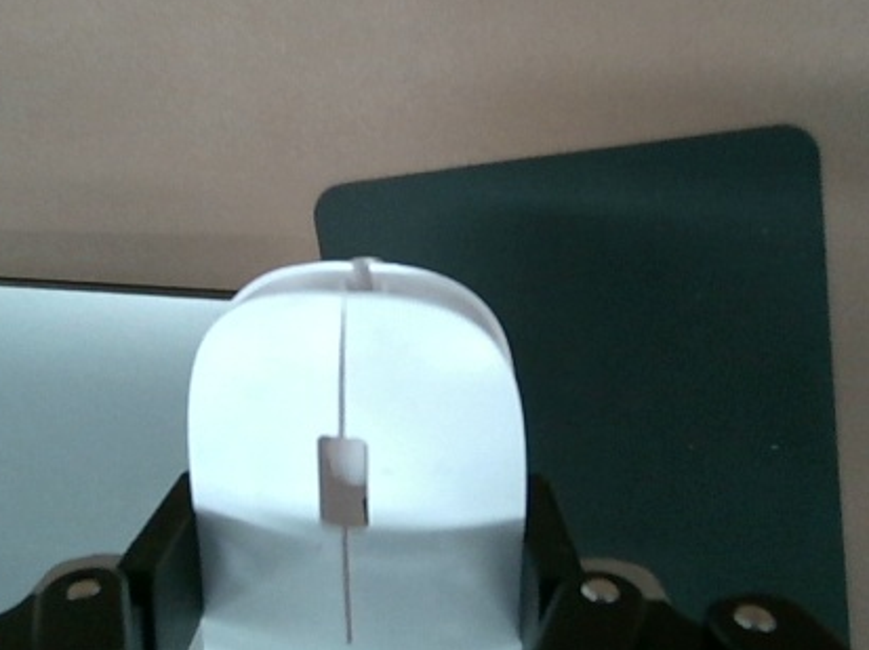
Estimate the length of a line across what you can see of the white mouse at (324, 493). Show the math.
True span ≈ 5.3 cm
Edges: (194, 493), (524, 493)
Span in the image = 524 - 194 = 330 px
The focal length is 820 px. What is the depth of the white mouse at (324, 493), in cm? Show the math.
Distance = focal length × true span / span in the image = 820 × 5.3 / 330 = 13.2 cm
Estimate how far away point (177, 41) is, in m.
0.274
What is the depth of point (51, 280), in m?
0.294
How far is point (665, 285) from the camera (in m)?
0.267
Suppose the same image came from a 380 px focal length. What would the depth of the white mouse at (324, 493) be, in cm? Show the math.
Distance = focal length × true span / span in the image = 380 × 5.3 / 330 = 6.1 cm
